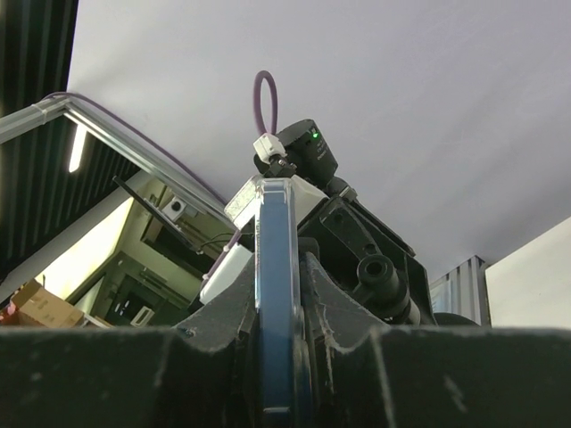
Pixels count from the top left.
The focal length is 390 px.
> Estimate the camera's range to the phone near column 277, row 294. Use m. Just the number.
0.093
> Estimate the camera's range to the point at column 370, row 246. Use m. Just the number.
0.274
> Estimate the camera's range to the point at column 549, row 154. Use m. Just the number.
0.621
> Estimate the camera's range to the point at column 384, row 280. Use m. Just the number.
0.254
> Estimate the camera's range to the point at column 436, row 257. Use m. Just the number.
0.821
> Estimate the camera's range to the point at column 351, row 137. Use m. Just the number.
0.721
